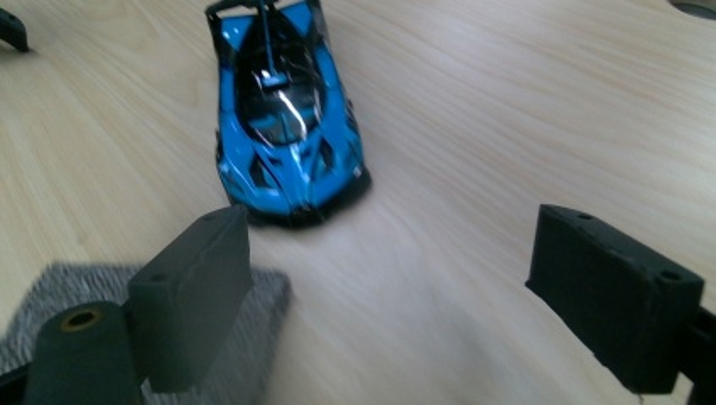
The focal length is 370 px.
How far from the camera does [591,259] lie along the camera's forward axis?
0.240 feet

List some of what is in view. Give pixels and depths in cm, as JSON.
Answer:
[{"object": "cloth", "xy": [255, 338], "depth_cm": 14.4}, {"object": "car", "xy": [284, 118], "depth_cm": 17.4}]

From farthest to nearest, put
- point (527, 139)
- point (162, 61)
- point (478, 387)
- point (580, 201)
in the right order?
point (162, 61) → point (527, 139) → point (580, 201) → point (478, 387)

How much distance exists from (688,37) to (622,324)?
0.241 metres

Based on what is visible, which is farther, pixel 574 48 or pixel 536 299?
pixel 574 48

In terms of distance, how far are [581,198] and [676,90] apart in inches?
3.73

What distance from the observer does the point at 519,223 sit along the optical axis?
16.2cm

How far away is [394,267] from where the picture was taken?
0.511 ft

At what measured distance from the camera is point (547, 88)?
20.3 centimetres

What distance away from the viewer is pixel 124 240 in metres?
0.173

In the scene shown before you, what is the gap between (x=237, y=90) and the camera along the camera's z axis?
7.22 inches

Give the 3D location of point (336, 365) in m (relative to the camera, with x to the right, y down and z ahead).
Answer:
(-0.008, 0.061, 0.137)

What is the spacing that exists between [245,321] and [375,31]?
0.641 ft

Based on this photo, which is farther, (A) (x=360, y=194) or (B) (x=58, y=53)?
(B) (x=58, y=53)

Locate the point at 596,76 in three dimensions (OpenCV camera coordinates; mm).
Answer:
(135, -71, 205)

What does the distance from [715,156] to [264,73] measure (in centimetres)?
22.0

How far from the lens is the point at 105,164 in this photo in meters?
0.200

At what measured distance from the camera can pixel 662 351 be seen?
6.3 cm
